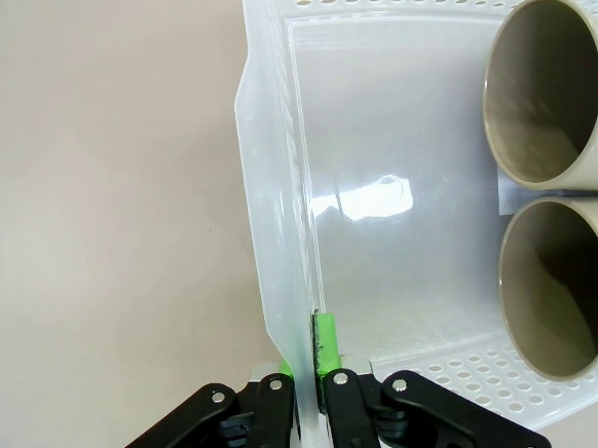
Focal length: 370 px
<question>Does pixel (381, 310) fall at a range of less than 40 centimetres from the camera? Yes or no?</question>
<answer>Yes.</answer>
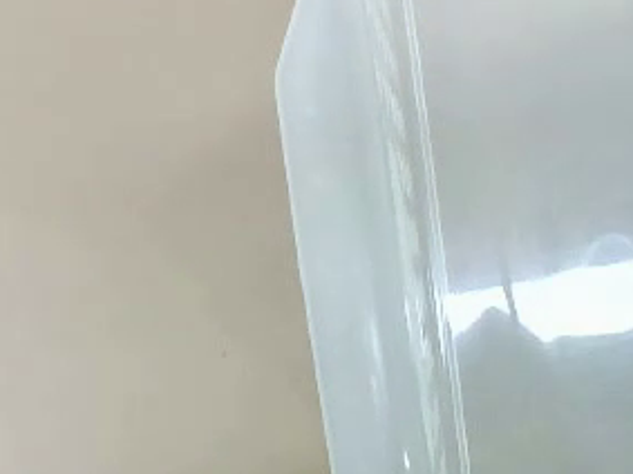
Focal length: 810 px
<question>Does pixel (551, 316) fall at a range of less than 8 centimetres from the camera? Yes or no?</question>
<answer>No.</answer>
